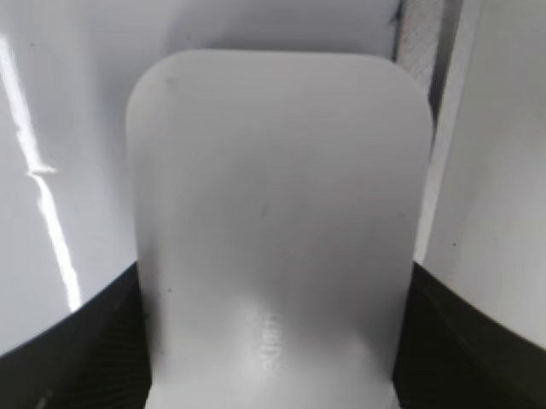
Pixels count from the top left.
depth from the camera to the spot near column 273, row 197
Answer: 9.2 cm
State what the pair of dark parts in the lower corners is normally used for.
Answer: They are used to grasp and hold objects.
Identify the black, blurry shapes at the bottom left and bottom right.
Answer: gripper fingers
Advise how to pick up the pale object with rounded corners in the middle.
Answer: Hold it evenly by its left and right sides, using only gentle pressure.
